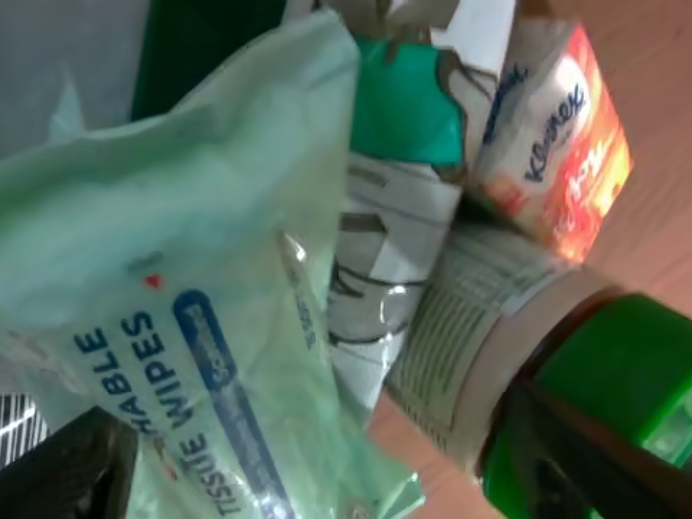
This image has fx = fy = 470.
Please report the distance between the lens and the spot at (537, 346). Reply in plain English.
It's roughly 11.2 centimeters from the lens.
Work out how far the spot at (663, 430) is from the camera's viewpoint. Reply in plain English.
That's 9.9 centimeters.
The spot at (436, 191) — depth? Reply in plain English.
Roughly 10.7 centimeters from the viewpoint.
how far away is the spot at (658, 438) from the spot at (537, 346)
Reply in plain English.
About 2.8 centimeters, straight-line.
Say how much deeper the spot at (686, 62) sits than the spot at (658, 438). Reply in plain English.
It's 12.6 centimeters deeper.
what is distance of the spot at (371, 88) to the camera
Reply in plain English.
9.3 centimeters from the camera.
In this photo, does the spot at (652, 52) lie less than 33 centimeters from the point the shot was taken from? Answer yes or no.
yes
